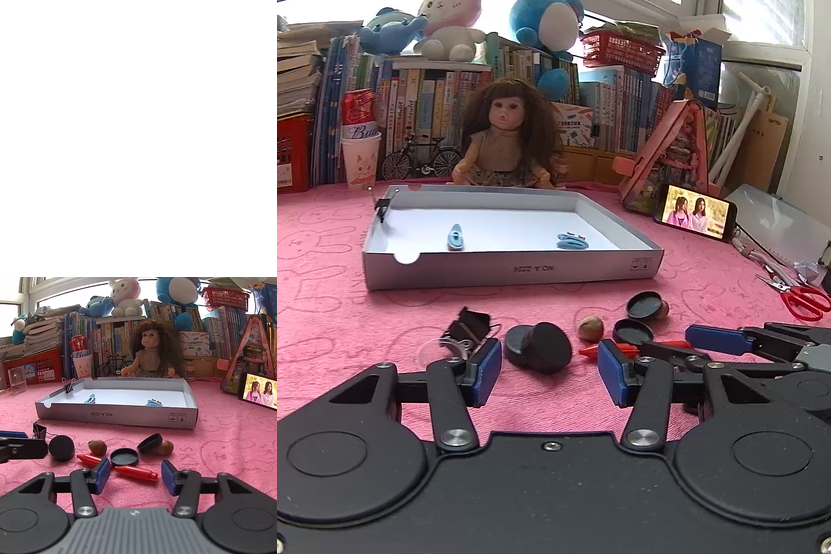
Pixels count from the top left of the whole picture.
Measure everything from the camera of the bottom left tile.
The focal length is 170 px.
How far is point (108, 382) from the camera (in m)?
0.48
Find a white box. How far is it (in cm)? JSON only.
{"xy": [115, 415], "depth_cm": 26.9}
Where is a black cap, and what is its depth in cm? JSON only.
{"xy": [124, 458], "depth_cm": 19.7}
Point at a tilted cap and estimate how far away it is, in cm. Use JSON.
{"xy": [150, 444], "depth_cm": 19.6}
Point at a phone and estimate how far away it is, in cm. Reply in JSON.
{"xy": [266, 395], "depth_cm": 34.4}
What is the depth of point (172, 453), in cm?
20.7
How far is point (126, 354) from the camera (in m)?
0.65
